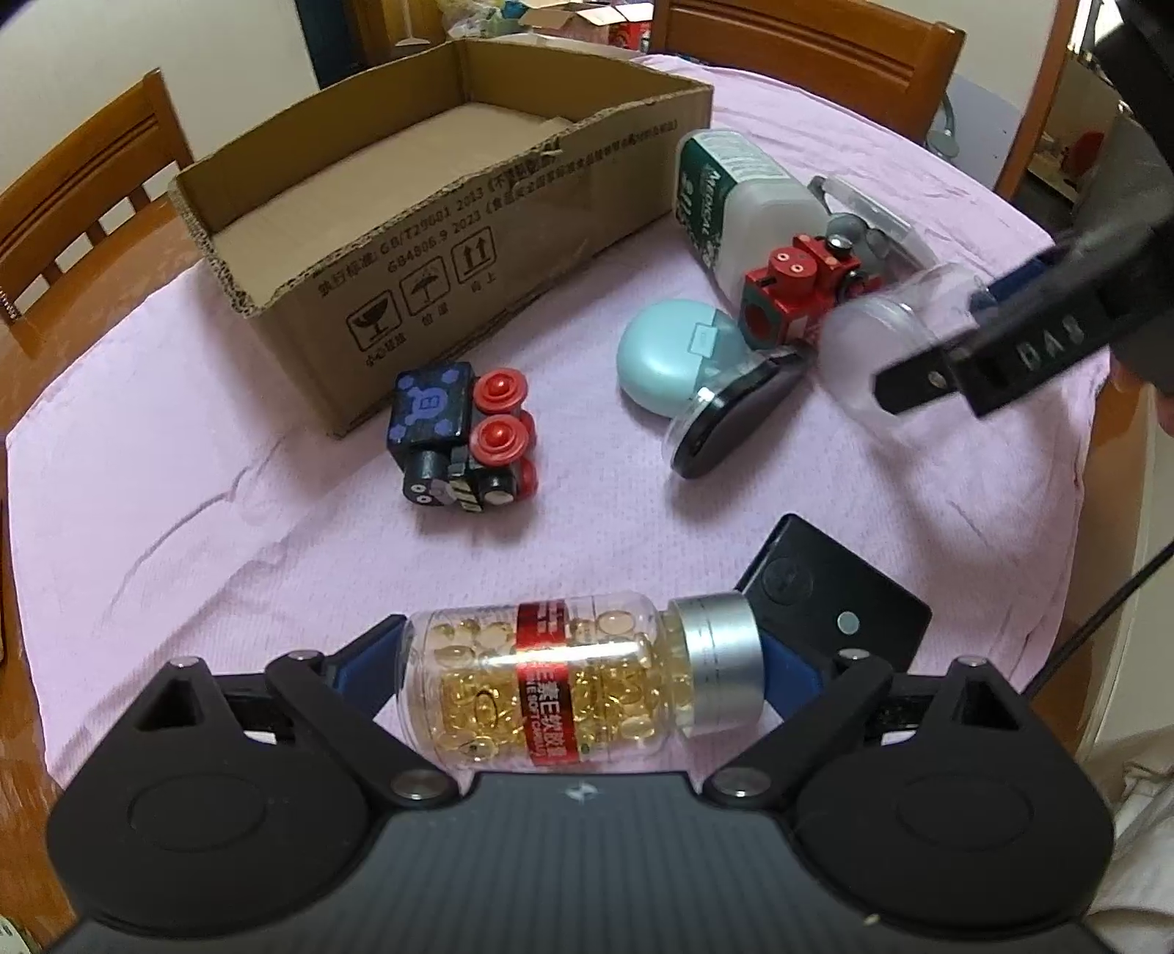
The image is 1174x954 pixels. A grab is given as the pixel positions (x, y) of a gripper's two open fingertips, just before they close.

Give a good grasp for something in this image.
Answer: [[376, 528], [558, 382]]

